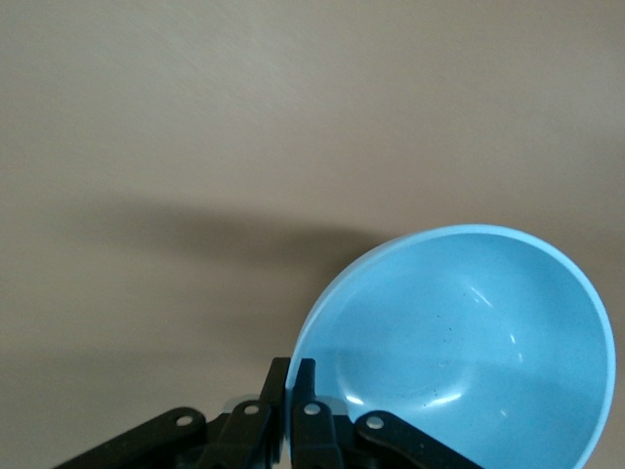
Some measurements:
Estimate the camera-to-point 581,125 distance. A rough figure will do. 311 millimeters
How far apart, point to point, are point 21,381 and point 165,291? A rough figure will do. 123 millimeters
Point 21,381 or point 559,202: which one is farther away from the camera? point 559,202
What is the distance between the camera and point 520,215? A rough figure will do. 321 millimeters
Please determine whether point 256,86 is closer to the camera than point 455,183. yes
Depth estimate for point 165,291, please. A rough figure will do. 279 millimeters
